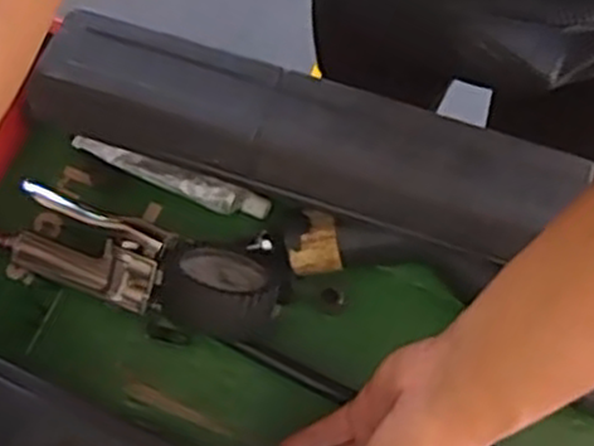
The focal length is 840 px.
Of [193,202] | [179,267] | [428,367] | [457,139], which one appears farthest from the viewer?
[193,202]

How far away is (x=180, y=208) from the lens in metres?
0.605

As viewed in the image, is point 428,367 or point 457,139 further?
point 457,139

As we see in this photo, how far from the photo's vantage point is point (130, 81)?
492 mm

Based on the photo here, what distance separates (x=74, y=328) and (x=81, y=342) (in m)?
0.010

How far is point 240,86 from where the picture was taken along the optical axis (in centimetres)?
49.9

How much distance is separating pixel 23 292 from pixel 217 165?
0.599ft

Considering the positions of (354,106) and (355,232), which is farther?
(355,232)

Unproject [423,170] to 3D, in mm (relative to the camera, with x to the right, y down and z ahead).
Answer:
(74, -31, 490)

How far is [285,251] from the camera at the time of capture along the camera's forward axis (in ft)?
1.886

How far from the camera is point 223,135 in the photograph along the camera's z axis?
1.614 feet

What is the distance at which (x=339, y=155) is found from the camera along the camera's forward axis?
49.3 centimetres

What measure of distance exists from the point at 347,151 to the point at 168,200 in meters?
0.168

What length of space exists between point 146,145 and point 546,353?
11.21 inches

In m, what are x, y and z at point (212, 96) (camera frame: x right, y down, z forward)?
(-0.050, -0.075, 0.494)

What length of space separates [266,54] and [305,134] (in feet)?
2.966

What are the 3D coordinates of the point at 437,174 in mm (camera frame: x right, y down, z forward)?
(82, -28, 489)

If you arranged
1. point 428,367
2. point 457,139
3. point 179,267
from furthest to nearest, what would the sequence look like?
point 179,267, point 457,139, point 428,367

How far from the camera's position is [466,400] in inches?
15.92

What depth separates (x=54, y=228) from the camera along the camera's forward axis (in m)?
0.606

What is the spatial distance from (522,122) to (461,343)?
41.4cm

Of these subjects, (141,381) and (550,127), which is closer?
(141,381)

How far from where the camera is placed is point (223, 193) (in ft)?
1.896
